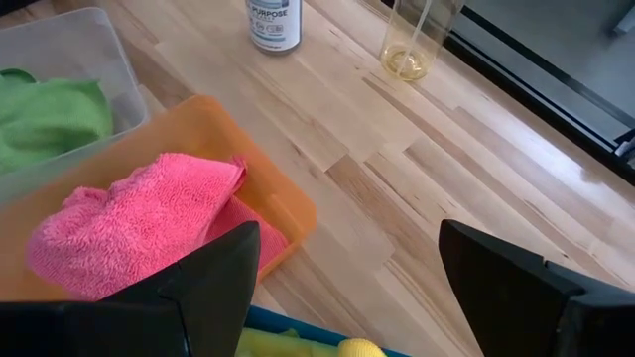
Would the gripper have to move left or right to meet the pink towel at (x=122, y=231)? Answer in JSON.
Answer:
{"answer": "left"}
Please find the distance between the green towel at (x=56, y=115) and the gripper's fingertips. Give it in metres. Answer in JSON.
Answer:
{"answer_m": 0.367}
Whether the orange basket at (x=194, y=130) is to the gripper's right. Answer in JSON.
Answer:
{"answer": false}
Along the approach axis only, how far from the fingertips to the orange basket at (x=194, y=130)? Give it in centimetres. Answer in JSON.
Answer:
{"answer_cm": 25.8}
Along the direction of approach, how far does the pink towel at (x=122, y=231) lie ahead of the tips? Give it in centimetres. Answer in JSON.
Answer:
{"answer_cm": 10.8}
